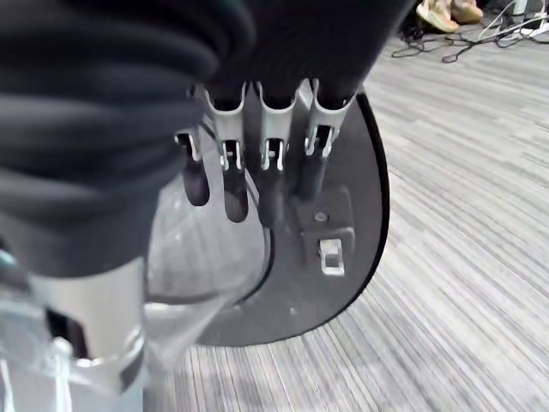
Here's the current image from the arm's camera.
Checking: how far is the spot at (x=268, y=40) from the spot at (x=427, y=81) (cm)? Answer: 147.3
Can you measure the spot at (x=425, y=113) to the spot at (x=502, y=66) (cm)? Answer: 59.2
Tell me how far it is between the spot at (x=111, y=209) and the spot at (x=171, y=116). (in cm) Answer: 2.7
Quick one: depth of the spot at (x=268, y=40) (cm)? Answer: 6.4
